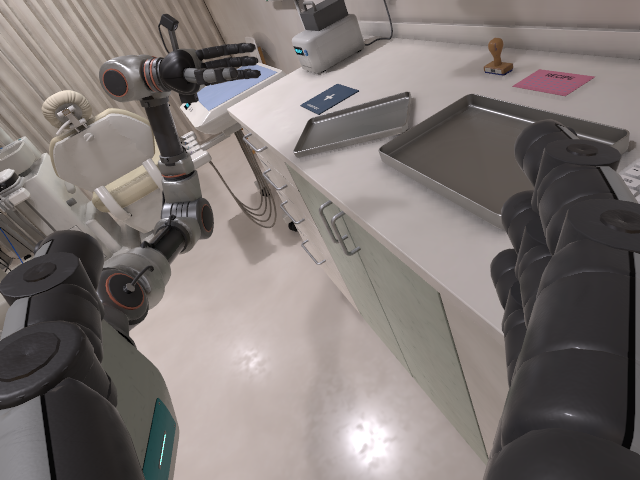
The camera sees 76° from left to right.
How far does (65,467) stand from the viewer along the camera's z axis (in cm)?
6.3

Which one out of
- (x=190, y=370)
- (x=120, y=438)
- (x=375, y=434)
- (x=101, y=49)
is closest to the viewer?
(x=120, y=438)

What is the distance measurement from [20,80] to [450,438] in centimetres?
409.7

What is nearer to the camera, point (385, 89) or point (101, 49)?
point (385, 89)

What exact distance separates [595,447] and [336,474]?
57.78 inches

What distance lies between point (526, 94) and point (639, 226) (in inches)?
34.90

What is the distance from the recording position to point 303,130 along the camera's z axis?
3.502 feet

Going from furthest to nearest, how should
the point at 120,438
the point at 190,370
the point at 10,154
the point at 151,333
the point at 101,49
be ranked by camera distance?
the point at 101,49 > the point at 10,154 > the point at 151,333 > the point at 190,370 > the point at 120,438

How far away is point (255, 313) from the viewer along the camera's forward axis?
2016 mm

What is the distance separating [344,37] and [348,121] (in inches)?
20.57

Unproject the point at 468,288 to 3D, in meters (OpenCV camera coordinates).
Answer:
(0.192, 0.063, 0.527)

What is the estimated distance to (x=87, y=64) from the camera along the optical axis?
3.54 meters

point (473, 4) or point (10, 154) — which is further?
point (10, 154)

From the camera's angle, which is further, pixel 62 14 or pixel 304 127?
pixel 62 14

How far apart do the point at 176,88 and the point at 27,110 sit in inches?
144.96

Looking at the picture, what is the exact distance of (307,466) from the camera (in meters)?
1.36

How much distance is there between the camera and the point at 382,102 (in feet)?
3.40

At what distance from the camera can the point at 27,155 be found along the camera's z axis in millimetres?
2531

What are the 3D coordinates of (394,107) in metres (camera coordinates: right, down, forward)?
(0.183, -0.326, 1.003)

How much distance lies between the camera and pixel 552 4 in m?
0.87

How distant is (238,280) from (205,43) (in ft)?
8.70

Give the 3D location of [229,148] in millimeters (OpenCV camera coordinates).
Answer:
(-850, -860, 3837)

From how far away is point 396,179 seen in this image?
0.77 metres
